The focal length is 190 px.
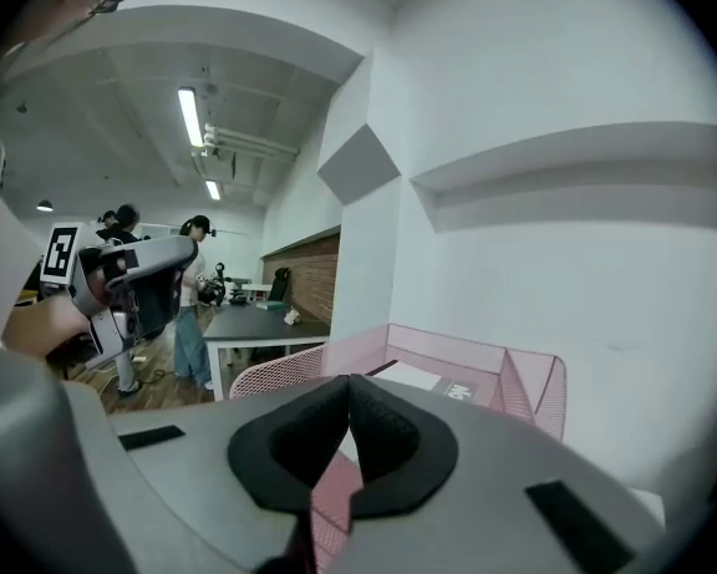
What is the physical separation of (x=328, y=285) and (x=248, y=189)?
4527 millimetres

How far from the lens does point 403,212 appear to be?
1.932ft

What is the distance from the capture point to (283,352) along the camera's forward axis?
2190 mm

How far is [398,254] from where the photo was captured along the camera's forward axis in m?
0.59

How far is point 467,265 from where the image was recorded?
584 millimetres

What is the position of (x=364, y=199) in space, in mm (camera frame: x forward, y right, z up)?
(763, 26, 374)

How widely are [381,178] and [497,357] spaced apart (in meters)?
0.65

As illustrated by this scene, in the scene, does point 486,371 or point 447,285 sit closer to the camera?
point 486,371

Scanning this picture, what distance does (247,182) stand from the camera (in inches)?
149.35

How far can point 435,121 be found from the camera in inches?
18.98

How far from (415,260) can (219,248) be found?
543.9 centimetres

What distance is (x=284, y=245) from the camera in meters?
2.30

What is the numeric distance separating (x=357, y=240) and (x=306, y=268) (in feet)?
4.15

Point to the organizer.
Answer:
(496, 372)

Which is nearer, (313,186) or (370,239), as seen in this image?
(370,239)

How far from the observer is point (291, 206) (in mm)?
2168

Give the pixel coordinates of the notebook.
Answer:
(431,380)

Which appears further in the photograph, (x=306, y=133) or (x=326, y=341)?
(x=306, y=133)

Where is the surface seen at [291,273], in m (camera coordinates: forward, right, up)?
(2.414, -0.888, 0.182)
